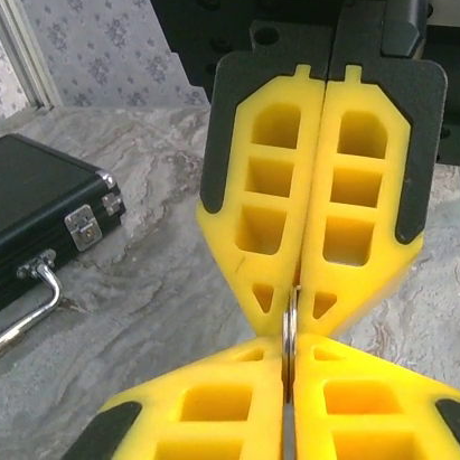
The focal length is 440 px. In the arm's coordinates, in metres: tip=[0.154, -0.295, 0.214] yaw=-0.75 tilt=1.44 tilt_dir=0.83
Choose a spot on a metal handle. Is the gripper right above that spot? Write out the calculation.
Metal handle: pixel (5, 340)
Spot straight below the gripper: below the image
Error right in the image ≈ -0.241 m
Error up in the image ≈ 0.161 m
Image right, in the arm's axes = (cos(yaw), sin(yaw)) = (cos(-0.75), sin(-0.75)) = (0.732, -0.682)
Image up, in the arm's axes = (-sin(yaw), cos(yaw)) = (0.682, 0.732)
Move = error right × image right + error up × image up = -0.241 × (0.732, -0.682) + 0.161 × (0.682, 0.732) = (-0.067, 0.282) m
Goal = tip + move = (0.154, -0.295) + (-0.067, 0.282) = (0.087, -0.013) m
Distance to move = √((-0.067)² + 0.282²) = 0.290 m
Lined up (within 0.02 m)? 0.290 ≥ 0.02, so no
